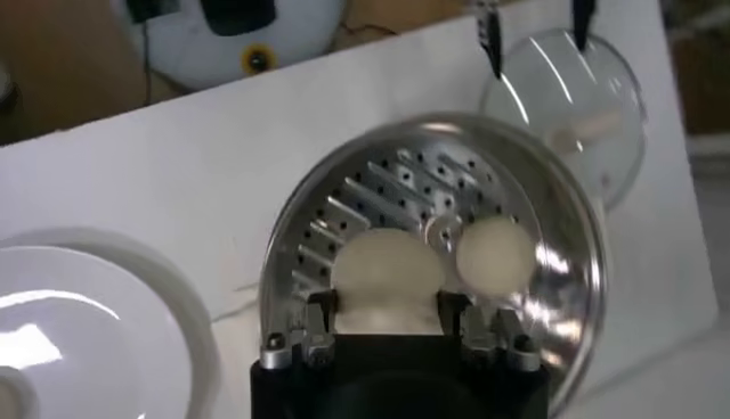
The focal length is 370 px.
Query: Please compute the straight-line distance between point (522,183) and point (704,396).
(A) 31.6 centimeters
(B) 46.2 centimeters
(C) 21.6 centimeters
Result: (B) 46.2 centimeters
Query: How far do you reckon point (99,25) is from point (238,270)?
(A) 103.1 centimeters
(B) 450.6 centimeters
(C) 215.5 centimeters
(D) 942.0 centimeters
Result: (A) 103.1 centimeters
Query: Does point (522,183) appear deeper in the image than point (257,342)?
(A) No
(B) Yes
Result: (A) No
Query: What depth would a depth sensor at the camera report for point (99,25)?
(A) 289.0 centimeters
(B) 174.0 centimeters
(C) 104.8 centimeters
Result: (C) 104.8 centimeters
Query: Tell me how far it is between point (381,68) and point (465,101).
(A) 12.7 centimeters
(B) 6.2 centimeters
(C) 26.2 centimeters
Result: (A) 12.7 centimeters
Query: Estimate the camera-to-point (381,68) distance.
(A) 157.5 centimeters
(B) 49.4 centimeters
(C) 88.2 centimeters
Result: (B) 49.4 centimeters
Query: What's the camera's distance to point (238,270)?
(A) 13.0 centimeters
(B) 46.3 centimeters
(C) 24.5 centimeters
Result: (B) 46.3 centimeters
